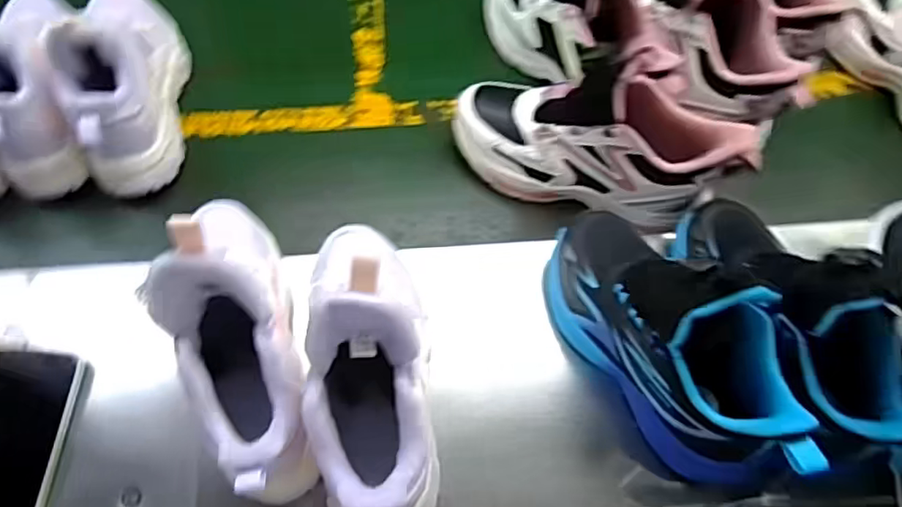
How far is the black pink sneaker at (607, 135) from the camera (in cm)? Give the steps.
Edge pixels: (457, 97), (760, 165)
True size across the line of sight ≈ 27.6 cm
Apparent size = √((760 − 457)² + (165 − 97)²) = 311 px
Focal length ≈ 580 px
Depth = focal length × true size / apparent size = 580 × 27.6 / 311 = 51.5 cm
